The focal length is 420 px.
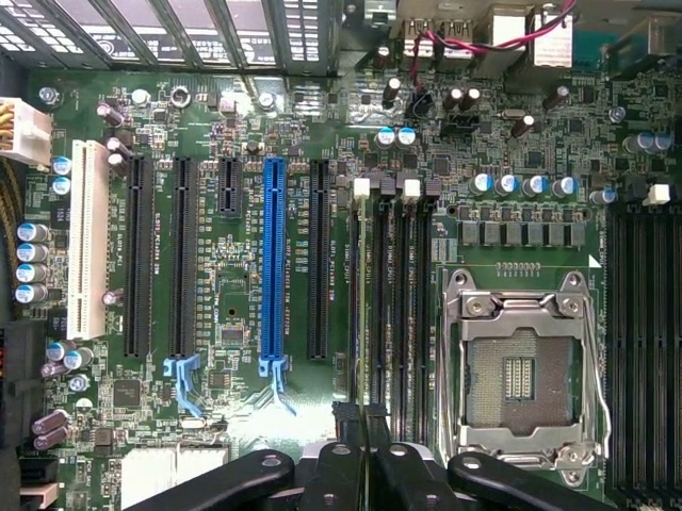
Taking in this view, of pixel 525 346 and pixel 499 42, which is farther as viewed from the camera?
pixel 525 346

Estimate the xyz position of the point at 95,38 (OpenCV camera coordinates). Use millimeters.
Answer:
(-101, -92, 172)

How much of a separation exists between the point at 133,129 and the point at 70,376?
0.12 meters

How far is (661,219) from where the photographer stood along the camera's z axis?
0.659ft

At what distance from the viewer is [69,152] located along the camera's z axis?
0.633 feet

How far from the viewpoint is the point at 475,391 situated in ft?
0.64

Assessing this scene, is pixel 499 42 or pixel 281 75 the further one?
pixel 281 75

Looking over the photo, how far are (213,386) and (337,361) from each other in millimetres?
58

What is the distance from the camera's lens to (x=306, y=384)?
0.20 meters

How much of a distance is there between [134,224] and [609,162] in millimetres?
228

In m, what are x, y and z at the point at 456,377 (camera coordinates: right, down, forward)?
(0.055, 0.055, 0.197)

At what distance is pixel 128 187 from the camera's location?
186 millimetres

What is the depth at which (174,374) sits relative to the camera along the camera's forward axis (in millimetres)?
180

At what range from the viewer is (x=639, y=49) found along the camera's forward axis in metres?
0.19

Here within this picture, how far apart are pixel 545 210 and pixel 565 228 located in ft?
0.04

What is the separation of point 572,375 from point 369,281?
10.8cm

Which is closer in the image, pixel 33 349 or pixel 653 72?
pixel 33 349

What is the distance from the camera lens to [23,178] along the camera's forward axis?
190 millimetres

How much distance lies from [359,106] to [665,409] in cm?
20.8

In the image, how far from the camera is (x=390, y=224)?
7.76 inches

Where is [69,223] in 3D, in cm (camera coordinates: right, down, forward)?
(-12.3, -1.7, 19.0)
